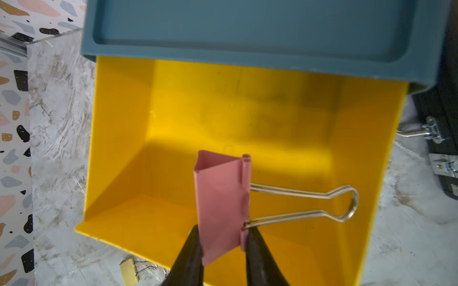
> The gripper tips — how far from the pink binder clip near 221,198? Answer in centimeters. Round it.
3 centimeters.
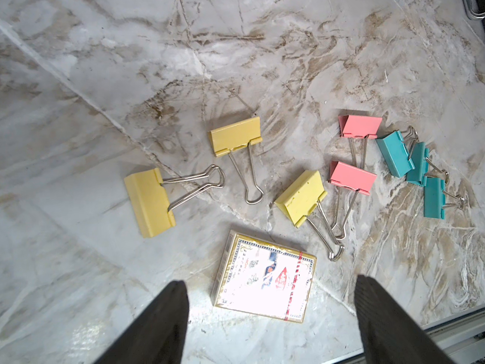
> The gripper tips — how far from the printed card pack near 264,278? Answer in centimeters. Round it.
15 centimeters.
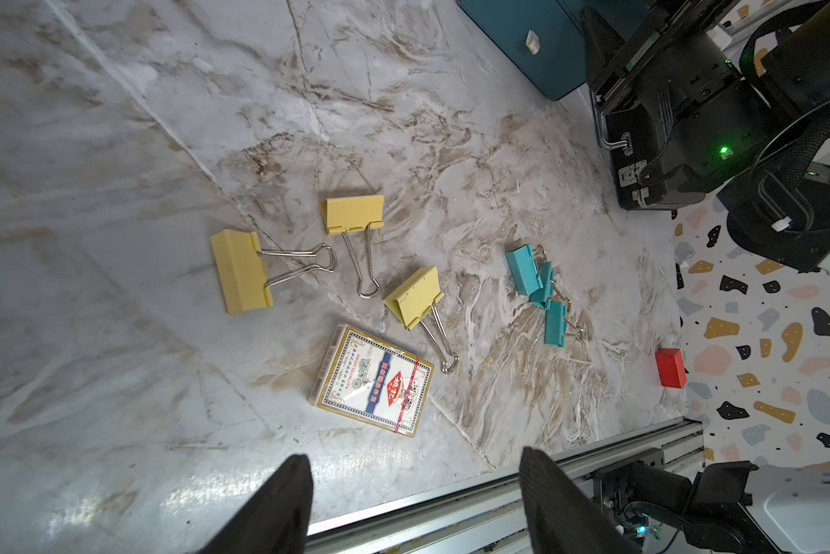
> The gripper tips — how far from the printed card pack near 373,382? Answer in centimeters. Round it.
15 centimeters.
